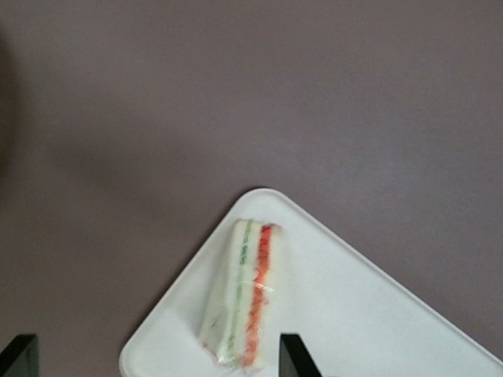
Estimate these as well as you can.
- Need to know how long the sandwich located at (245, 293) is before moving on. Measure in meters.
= 0.15
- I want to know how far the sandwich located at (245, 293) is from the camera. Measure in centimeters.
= 39
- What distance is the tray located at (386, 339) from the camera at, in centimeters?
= 45
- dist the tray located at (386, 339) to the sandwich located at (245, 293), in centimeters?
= 18
